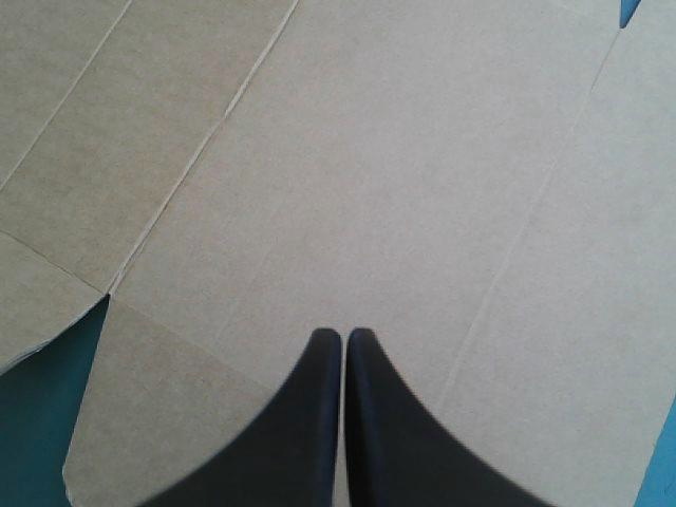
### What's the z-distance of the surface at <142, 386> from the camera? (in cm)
27.9

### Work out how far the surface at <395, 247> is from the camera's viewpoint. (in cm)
28.7

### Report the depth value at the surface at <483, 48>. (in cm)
31.1

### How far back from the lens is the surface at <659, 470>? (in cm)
25.4

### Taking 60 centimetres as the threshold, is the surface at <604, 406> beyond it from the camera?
no

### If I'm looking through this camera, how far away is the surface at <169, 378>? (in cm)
27.9

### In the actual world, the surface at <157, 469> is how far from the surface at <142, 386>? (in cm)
4.2

